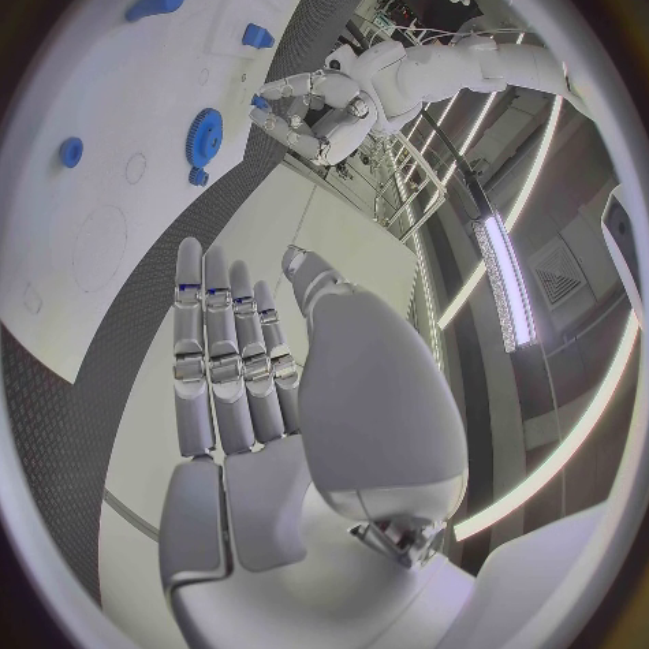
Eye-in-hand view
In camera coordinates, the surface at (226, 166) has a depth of 0.232 m.
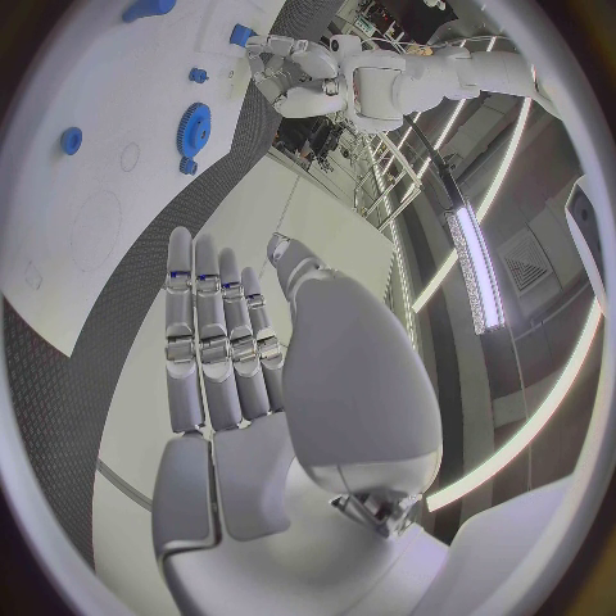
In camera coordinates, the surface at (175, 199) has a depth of 0.193 m.
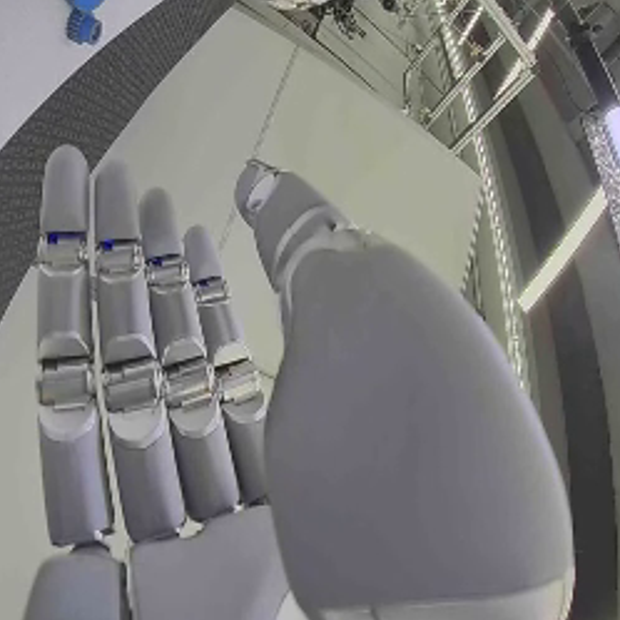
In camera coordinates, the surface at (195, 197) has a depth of 1.013 m.
